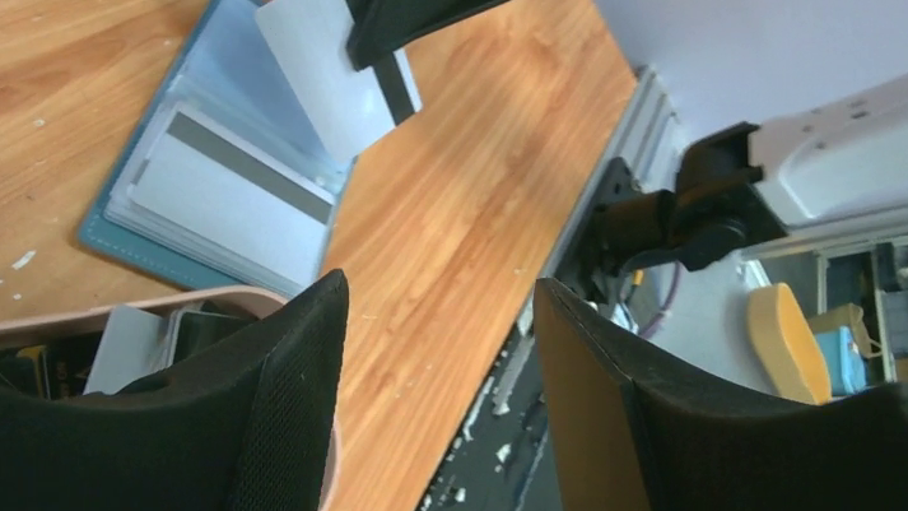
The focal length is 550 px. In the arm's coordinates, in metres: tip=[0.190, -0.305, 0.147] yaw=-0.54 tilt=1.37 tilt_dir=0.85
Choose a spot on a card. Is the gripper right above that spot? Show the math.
Card: pixel (362, 102)
Going straight down, the gripper lands at: (231, 350)
Gap right in the image ≈ 0.014 m
Gap up in the image ≈ 0.106 m
Image right, in the arm's axes = (cos(yaw), sin(yaw)) = (cos(-0.54), sin(-0.54)) = (0.858, -0.514)
Image up, in the arm's axes = (-sin(yaw), cos(yaw)) = (0.514, 0.858)
Move = gap right × image right + gap up × image up = 0.014 × (0.858, -0.514) + 0.106 × (0.514, 0.858) = (0.066, 0.084) m
New position = tip + move = (0.190, -0.305) + (0.066, 0.084) = (0.256, -0.221) m
Length of the move = √(0.066² + 0.084²) = 0.107 m
Lined up (within 0.02 m)? 0.107 ≥ 0.02, so no
